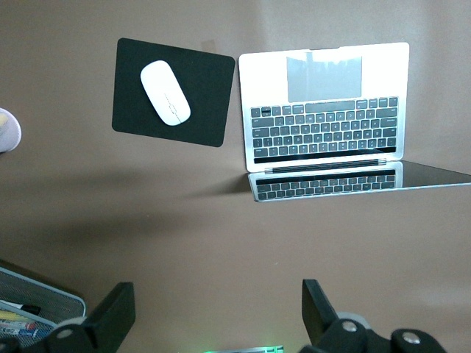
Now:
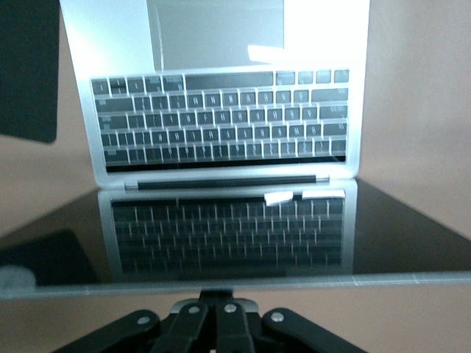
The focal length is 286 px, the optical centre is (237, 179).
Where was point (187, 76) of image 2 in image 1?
[306, 105]
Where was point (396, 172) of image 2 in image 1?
[425, 156]
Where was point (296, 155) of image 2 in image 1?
[367, 147]
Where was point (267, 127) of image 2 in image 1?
[350, 132]
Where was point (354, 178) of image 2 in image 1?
[400, 160]
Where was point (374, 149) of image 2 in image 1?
[412, 143]
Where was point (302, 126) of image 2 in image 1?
[370, 130]
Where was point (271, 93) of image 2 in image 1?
[353, 112]
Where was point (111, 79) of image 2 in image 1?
[262, 108]
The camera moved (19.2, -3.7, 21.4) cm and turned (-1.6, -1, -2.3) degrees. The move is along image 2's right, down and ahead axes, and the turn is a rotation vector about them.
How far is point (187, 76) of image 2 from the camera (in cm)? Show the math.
Same point in image 1: (306, 105)
Lens distortion: small
With the camera's turn undone = (306, 105) rotated by (1.6, 1, 2.3) degrees = (315, 99)
Parallax in x = 315 - 187 = 128 px
Pixels from centre = 315 - 237 = 78 px
Depth = (focal length * move right - pixels from centre * move ahead) / parallax = (286 * 19.2 - 78 * 21.4) / 128 = (5491.2 - 1669.2) / 128 = 3822 / 128 = 29.9 cm
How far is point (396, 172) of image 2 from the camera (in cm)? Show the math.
Same point in image 1: (425, 156)
Lens distortion: small
With the camera's turn undone = (425, 156) rotated by (1.6, 1, 2.3) degrees = (434, 155)
Parallax in x = 434 - 396 = 38 px
Pixels from centre = 434 - 237 = 197 px
Depth = (focal length * move right - pixels from centre * move ahead) / parallax = (286 * 19.2 - 197 * 21.4) / 38 = (5491.2 - 4215.8) / 38 = 1275.4 / 38 = 33.6 cm
